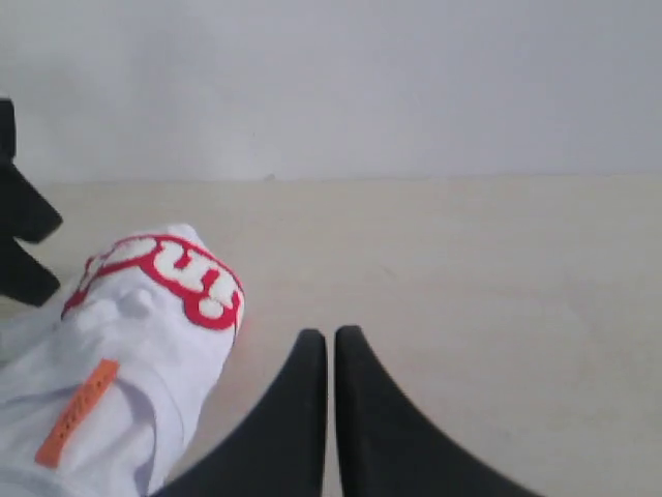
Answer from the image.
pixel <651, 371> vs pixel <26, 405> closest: pixel <26, 405>
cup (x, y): not visible
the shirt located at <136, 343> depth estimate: 33 centimetres
